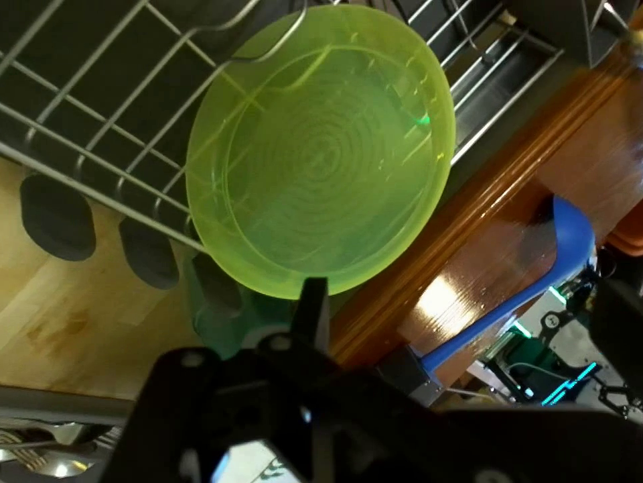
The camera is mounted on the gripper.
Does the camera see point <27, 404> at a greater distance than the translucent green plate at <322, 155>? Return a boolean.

true

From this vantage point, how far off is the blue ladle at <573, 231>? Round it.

44 centimeters

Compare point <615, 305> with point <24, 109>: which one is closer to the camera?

point <615, 305>

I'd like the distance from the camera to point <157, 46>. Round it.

31 centimeters

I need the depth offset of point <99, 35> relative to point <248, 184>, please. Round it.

-5 centimeters

